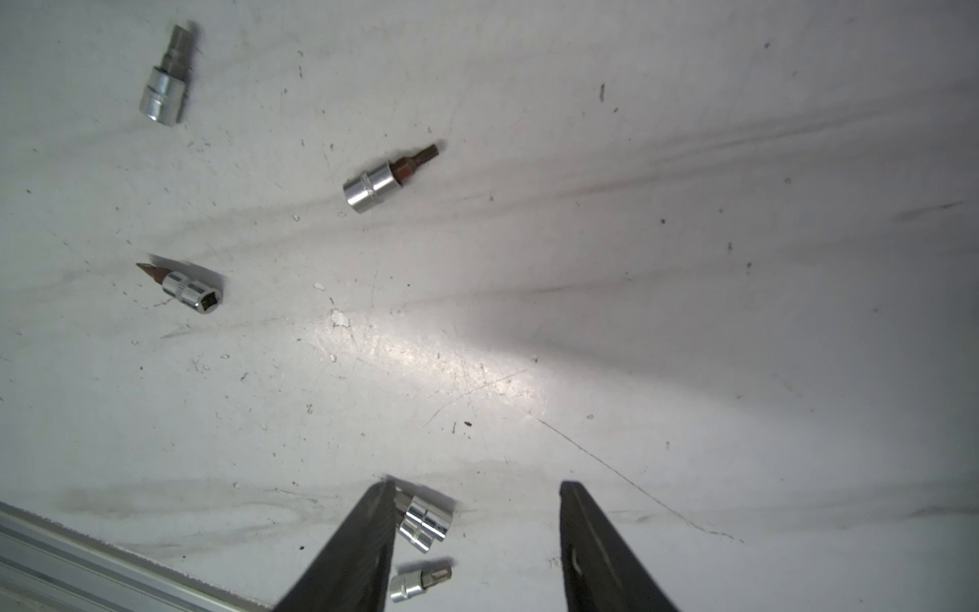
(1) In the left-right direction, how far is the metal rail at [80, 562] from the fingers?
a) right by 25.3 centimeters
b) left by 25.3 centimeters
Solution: b) left by 25.3 centimeters
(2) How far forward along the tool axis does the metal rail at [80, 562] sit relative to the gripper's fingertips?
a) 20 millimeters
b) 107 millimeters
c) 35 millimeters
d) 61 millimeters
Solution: d) 61 millimeters
